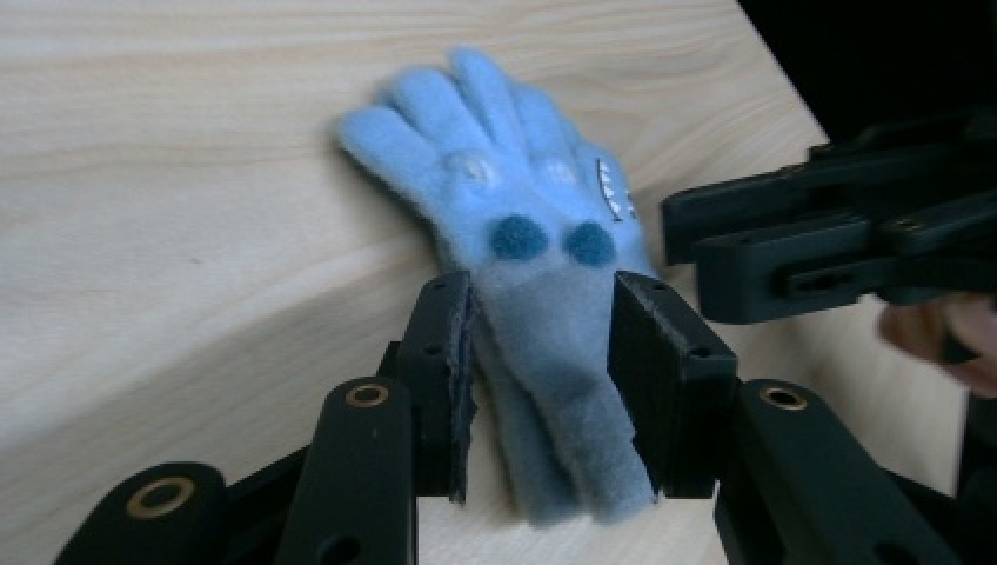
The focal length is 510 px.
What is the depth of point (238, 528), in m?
0.062
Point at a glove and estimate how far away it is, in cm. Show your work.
Position in the image: (466, 137)
Opposite edges: (440, 71), (651, 503)
Apparent size = sqrt((651 - 440)^2 + (503 - 71)^2) = 481 px
Real size: about 12.0 cm
Distance = focal length * real size / apparent size = 510 * 12.0 / 481 = 12.7 cm
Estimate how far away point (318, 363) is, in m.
0.111
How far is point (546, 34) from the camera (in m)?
0.211
